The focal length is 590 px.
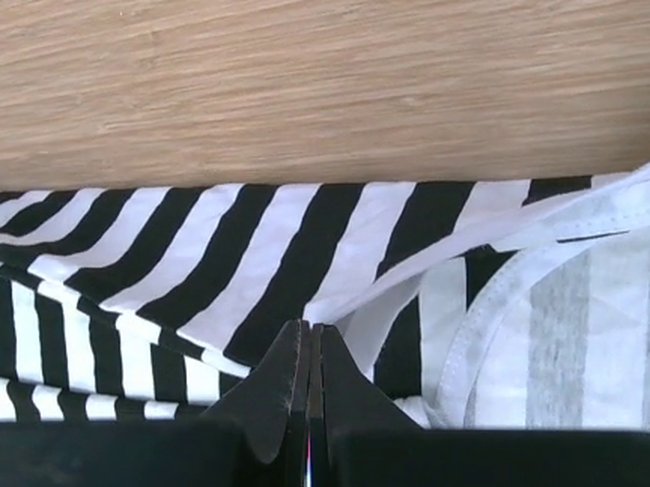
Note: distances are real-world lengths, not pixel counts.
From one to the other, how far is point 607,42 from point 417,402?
0.147 meters

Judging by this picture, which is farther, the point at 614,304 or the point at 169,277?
the point at 169,277

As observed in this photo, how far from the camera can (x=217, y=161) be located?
268 millimetres

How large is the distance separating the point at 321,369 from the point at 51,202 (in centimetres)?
24.5

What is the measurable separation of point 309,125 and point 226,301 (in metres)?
0.082

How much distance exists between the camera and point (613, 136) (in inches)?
8.04

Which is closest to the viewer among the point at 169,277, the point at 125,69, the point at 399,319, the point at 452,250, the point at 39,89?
the point at 452,250

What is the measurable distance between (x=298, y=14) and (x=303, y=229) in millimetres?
90

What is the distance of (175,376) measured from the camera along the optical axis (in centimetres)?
28.1

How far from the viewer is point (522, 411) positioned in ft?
0.718

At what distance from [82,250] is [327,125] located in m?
0.133

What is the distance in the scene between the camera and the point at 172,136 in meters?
0.277

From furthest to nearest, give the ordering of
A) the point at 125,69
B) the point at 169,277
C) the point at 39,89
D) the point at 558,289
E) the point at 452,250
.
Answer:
the point at 39,89 → the point at 125,69 → the point at 169,277 → the point at 558,289 → the point at 452,250

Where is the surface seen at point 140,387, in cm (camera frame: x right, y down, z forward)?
(-9.2, 7.1, 28.9)

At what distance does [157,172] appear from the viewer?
28.2cm

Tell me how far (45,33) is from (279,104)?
5.67 inches

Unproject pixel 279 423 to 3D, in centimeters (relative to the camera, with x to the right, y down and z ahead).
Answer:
(-0.6, 2.5, 8.2)

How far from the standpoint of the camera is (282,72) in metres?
0.254

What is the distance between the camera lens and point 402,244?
0.731 feet

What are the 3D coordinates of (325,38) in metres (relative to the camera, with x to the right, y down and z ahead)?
(0.000, -0.084, 0.245)

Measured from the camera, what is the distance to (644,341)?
0.202 meters

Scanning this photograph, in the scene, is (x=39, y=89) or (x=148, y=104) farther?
(x=39, y=89)

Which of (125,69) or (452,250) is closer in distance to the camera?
(452,250)
